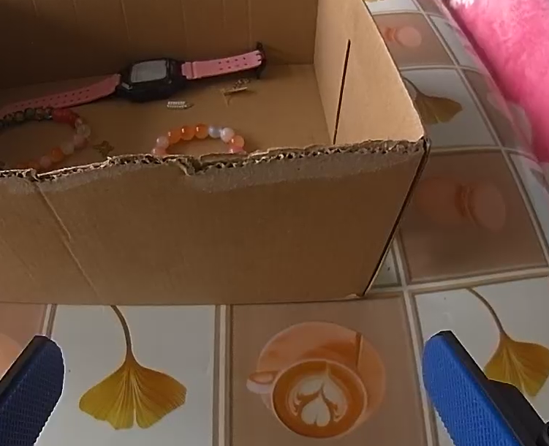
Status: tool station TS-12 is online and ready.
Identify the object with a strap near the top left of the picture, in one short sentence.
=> It is a watch with a pink strap.
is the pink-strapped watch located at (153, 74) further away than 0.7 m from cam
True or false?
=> False
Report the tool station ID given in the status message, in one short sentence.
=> The tool station ID is TS-12.
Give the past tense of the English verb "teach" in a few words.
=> The past tense is "taught".
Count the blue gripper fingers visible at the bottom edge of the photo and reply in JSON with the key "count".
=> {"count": 2}
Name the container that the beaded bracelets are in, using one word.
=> Box
